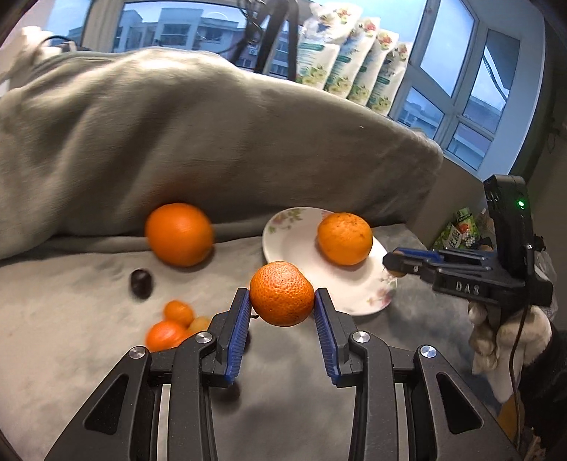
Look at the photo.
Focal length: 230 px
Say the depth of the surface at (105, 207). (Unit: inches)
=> 7.2
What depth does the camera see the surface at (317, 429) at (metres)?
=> 0.130
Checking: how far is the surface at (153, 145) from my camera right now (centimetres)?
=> 17.5
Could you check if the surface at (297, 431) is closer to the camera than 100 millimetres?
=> No
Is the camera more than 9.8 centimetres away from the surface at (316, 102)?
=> Yes
